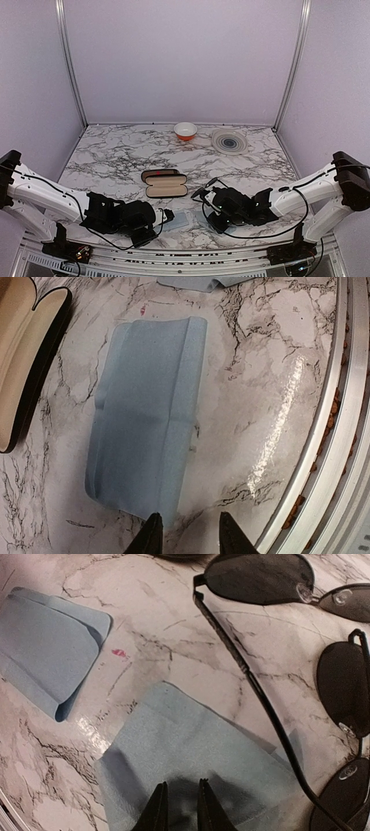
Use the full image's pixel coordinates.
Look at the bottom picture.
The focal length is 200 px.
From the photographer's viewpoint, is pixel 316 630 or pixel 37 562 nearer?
pixel 316 630

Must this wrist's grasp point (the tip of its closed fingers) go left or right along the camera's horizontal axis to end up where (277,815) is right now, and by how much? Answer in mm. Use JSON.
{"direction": "right", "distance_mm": 55}

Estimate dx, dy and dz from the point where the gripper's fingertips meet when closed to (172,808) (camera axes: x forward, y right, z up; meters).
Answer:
(0.000, -0.006, -0.011)

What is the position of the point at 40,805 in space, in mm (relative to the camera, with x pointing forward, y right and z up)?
(97, -95, -78)

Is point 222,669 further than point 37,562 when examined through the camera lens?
No

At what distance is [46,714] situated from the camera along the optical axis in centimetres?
10.6

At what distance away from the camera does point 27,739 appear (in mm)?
104

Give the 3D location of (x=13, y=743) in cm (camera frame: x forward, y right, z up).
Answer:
(10.4, -12.0, -3.7)

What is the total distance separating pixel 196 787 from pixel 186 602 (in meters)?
0.10

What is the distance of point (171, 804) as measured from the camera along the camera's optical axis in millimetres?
94

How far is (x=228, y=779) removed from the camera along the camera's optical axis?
9.5cm

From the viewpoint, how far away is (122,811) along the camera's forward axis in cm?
9.5

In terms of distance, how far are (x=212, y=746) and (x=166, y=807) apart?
0.04m

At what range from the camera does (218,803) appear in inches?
2.81

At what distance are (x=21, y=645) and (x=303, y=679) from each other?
0.637 feet

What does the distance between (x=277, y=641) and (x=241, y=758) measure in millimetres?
70

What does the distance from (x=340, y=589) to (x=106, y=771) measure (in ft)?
0.55

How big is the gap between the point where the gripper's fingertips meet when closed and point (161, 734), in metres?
0.03

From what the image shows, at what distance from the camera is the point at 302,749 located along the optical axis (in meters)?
0.10

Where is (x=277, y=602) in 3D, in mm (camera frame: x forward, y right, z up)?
(110, 63, 57)

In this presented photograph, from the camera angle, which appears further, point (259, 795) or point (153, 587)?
point (153, 587)

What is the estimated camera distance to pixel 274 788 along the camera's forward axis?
0.302ft

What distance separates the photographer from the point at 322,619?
10.7cm

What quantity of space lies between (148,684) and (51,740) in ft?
0.23

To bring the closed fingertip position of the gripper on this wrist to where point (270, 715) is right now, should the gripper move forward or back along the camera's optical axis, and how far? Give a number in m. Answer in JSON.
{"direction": "back", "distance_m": 0.017}
